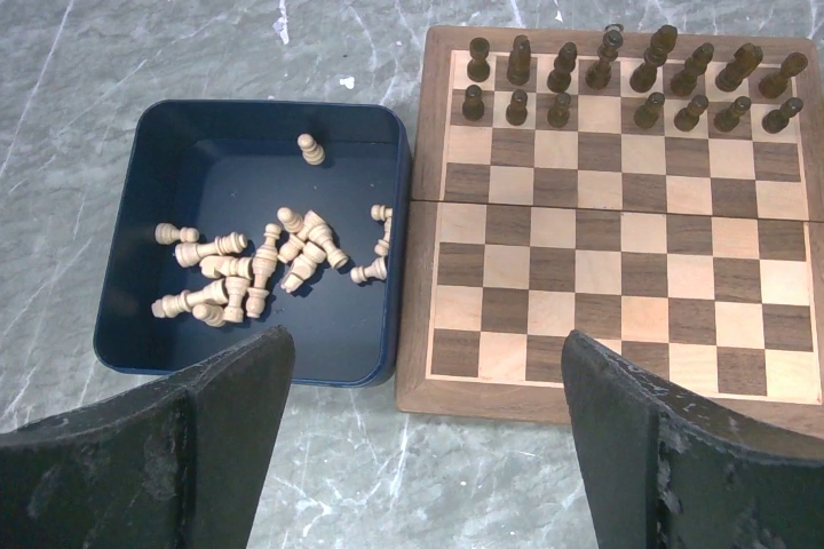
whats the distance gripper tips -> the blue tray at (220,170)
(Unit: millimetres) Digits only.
307

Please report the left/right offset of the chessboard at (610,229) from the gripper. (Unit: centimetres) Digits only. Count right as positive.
11.7

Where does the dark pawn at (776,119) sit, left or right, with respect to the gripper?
right

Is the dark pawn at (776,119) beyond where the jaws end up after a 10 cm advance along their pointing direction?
yep

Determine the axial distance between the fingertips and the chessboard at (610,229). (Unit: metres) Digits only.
0.159

